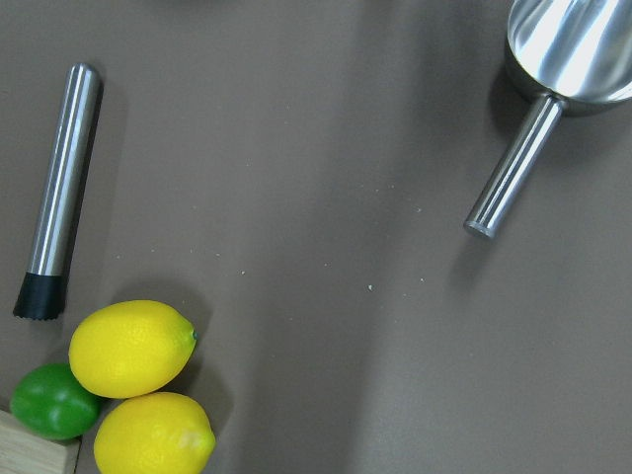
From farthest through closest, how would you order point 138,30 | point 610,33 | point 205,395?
point 138,30 → point 205,395 → point 610,33

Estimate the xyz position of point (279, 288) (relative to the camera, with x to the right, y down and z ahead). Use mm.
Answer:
(-28, 40, 346)

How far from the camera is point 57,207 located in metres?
0.362

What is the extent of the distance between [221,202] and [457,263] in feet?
0.601

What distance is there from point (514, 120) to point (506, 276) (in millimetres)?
109

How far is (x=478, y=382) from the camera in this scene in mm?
317

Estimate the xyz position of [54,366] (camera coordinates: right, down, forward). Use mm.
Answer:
(-197, 99, 343)

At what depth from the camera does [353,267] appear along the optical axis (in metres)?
0.337

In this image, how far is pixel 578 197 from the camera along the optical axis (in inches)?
12.23

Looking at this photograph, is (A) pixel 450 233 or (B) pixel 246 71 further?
(B) pixel 246 71

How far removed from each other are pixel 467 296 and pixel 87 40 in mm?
371

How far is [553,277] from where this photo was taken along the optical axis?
1.022 feet

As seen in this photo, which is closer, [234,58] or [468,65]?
[468,65]

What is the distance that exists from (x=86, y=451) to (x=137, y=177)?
0.741 ft

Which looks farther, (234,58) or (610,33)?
(234,58)

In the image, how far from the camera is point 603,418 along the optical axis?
302 mm

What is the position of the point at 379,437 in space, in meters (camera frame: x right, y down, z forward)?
(0.045, 0.145, 0.327)

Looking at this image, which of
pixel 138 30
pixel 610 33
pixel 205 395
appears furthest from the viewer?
pixel 138 30

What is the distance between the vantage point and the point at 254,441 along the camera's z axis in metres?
0.344

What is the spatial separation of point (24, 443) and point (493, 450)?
1.172ft

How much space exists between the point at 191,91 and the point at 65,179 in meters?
0.122

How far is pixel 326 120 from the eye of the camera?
0.345 metres

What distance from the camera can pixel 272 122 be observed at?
0.353 meters
